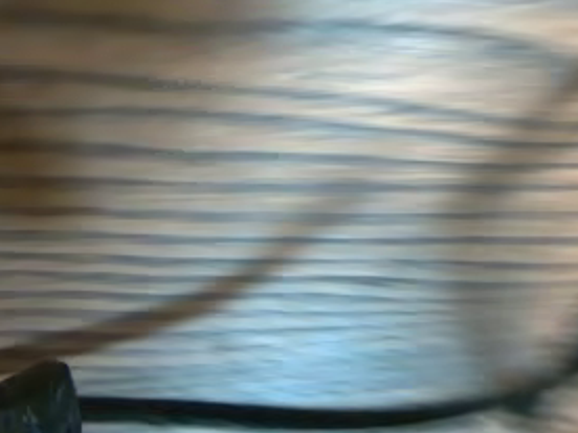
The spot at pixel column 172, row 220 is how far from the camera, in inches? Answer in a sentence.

Relative to the camera, the spot at pixel column 172, row 220 sits at a depth of 5.0 inches.

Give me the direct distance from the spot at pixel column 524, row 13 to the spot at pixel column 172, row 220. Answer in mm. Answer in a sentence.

Going straight from the spot at pixel column 524, row 13 to the spot at pixel column 172, row 220 covers 74 millimetres.

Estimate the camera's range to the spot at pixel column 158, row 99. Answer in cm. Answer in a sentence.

The distance from the camera to the spot at pixel column 158, row 99 is 11.9 centimetres.

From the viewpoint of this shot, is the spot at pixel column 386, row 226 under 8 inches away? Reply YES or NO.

YES.

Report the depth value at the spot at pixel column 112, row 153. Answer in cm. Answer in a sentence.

The estimated depth of the spot at pixel column 112, row 153 from the camera is 12.2 centimetres.

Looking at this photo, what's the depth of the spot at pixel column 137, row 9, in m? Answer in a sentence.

From where the picture was taken, the spot at pixel column 137, row 9 is about 0.113 metres away.

